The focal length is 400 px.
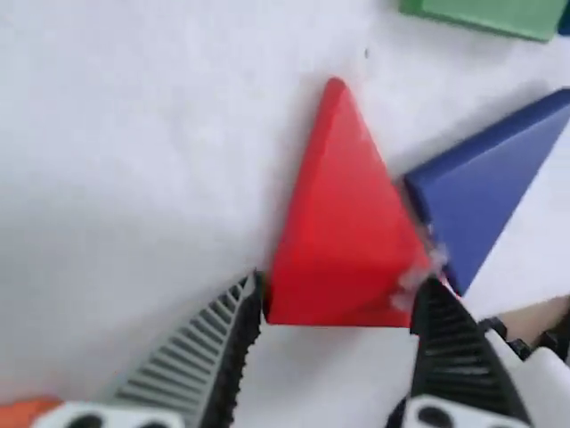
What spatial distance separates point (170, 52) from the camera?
8.7 centimetres

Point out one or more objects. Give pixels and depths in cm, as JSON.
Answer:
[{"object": "dark blue triangle", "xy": [481, 197], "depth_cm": 11.1}]

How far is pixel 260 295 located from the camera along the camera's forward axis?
0.119 meters

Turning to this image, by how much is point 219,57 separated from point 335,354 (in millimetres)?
104

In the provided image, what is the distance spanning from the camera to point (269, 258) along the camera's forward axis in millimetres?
118

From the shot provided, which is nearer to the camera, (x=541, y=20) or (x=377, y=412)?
(x=541, y=20)

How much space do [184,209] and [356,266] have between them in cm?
5.1

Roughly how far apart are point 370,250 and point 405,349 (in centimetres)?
5.7

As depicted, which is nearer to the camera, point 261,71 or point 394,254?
point 261,71

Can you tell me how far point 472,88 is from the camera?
0.349ft

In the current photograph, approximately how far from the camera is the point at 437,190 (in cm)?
10.7

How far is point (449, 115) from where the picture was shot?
0.108m

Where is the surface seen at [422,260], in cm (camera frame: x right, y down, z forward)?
(4.1, 1.4, 12.0)

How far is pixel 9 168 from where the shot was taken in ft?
0.299

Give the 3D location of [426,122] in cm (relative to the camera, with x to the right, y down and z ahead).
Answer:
(3.8, -2.4, 10.8)

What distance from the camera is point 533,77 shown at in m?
0.109

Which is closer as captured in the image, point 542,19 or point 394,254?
point 542,19

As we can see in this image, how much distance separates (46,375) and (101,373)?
0.016 m
